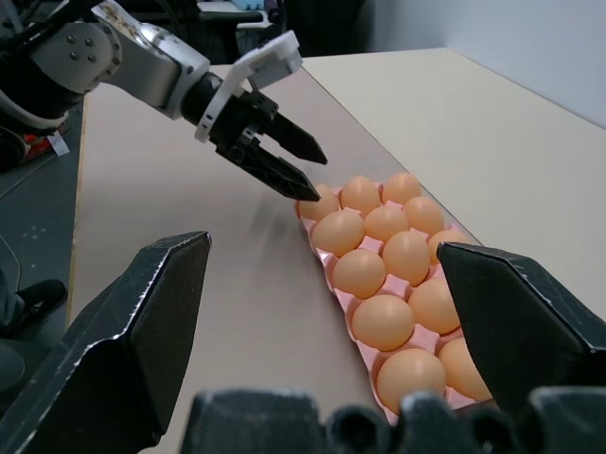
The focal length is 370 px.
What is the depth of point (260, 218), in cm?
39.6
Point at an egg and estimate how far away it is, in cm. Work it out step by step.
Position in the image: (413, 369)
Opposite edges: (377, 392), (440, 363)
Size in pixels = √((440 − 377)² + (392 − 363)²) = 69 px
Actual size ≈ 4.6 cm
Distance = focal length × actual size ÷ size in pixels = 370 × 4.6 ÷ 69 = 24.7 cm
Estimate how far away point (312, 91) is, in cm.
67.8
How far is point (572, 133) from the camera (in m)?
0.610
